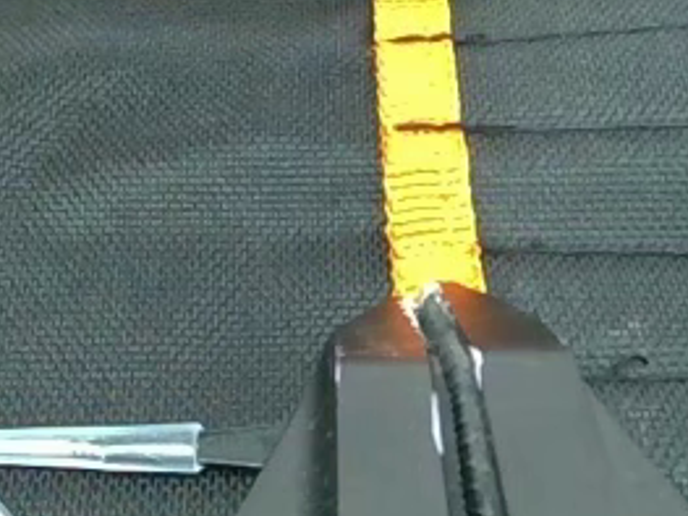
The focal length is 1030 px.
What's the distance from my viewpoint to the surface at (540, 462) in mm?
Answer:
Roughly 67 mm.
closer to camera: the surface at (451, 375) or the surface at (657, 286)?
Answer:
The surface at (451, 375).
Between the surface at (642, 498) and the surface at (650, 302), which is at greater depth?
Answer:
The surface at (650, 302).
